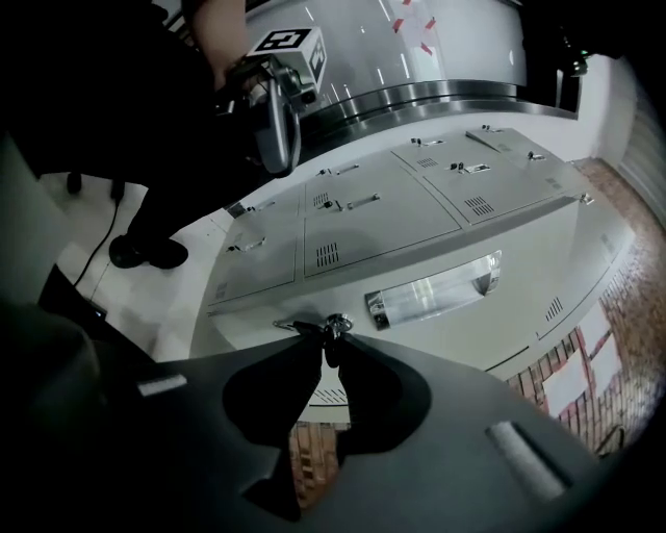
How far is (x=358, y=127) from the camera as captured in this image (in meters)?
0.606

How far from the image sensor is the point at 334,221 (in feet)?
1.683

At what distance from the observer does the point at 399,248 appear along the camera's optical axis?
0.372 meters

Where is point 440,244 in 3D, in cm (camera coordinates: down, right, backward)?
(-4.8, 25.5, -33.2)

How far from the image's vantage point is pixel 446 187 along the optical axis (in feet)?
1.348

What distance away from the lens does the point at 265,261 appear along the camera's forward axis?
0.533 metres

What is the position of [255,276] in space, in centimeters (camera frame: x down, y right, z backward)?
(4.3, -27.3, -51.3)

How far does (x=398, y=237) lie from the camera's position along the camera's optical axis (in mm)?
389

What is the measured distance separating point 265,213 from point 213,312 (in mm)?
514

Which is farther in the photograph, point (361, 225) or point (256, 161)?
point (361, 225)

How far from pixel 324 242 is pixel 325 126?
0.701m

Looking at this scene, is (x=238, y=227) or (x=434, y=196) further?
(x=238, y=227)

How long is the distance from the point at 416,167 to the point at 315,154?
47.9 cm

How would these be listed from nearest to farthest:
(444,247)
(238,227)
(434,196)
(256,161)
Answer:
(256,161), (444,247), (434,196), (238,227)

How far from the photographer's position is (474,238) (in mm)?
303

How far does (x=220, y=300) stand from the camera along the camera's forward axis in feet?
1.720

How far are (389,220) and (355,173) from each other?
35.1cm

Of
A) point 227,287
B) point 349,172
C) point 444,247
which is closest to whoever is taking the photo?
point 444,247

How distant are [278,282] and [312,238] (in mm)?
177

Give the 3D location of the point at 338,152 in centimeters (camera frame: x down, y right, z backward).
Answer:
(-55.8, 2.4, -68.9)

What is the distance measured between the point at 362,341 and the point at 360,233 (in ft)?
1.254

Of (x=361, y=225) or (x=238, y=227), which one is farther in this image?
(x=238, y=227)

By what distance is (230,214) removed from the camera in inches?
35.03
